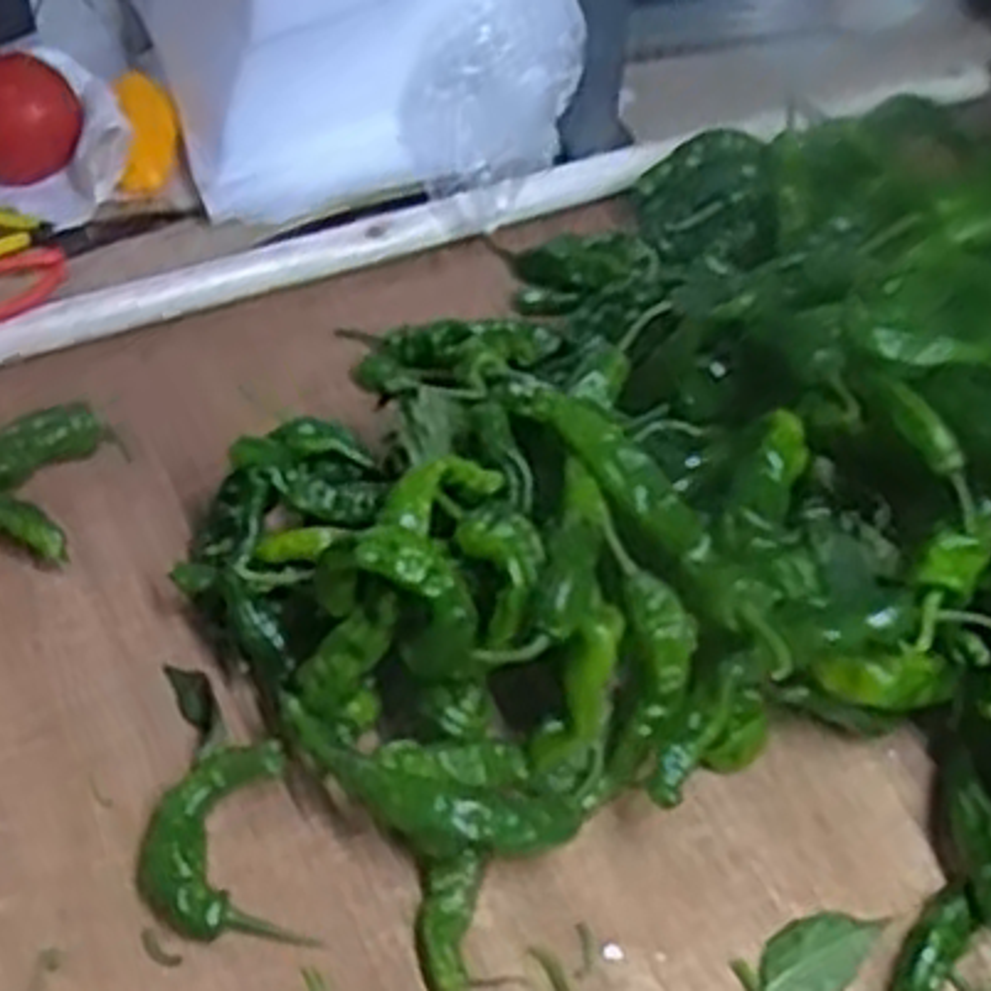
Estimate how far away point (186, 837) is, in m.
0.559
